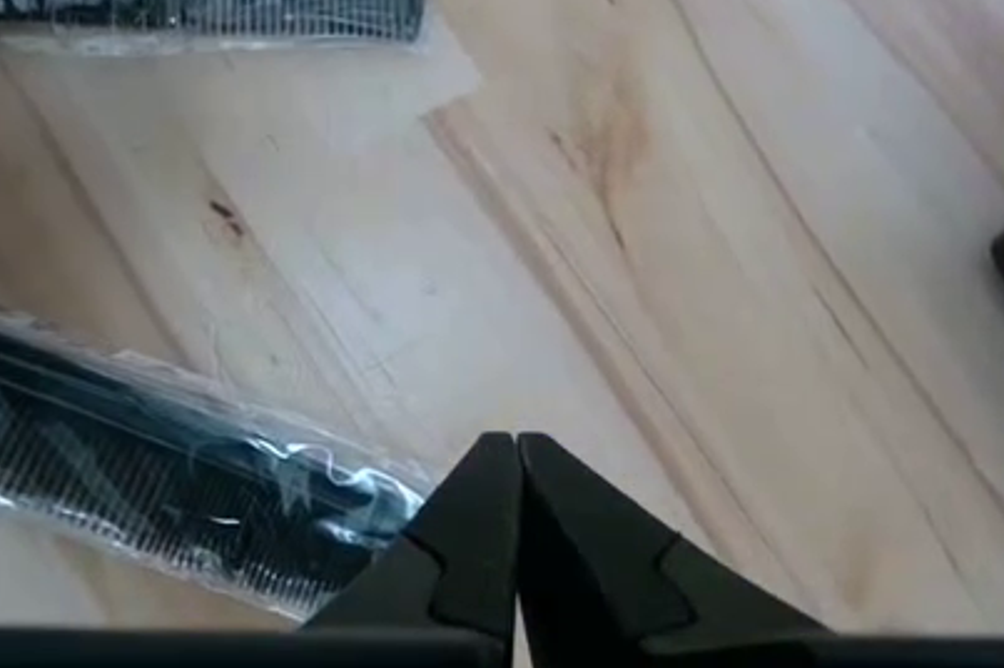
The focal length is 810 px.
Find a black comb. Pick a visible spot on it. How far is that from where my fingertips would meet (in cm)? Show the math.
Where the fingertips would meet: pixel (516, 466), depth ≈ 10.9 cm
Black comb: pixel (118, 474), depth ≈ 16.7 cm
Forward = object depth - fingertip depth = 16.7 - 10.9 = 5.8 cm
Right of the fingertips ≈ -7.7 cm
Down from the fingertips ≈ 1.2 cm
Distance = sqrt(forward^2 + right^2 + down^2) = sqrt(5.8^2 + (-7.7)^2 + 1.2^2) = 9.7 cm
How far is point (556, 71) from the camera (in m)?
0.209
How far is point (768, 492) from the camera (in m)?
0.192
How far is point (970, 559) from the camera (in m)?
0.198
